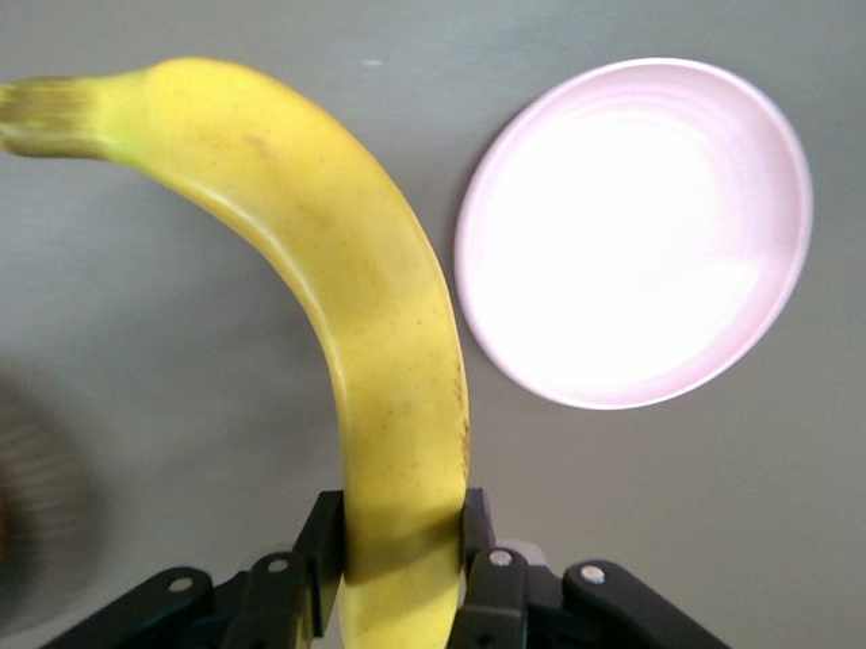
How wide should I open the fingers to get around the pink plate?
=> ~20.6 centimetres
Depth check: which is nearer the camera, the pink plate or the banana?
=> the banana
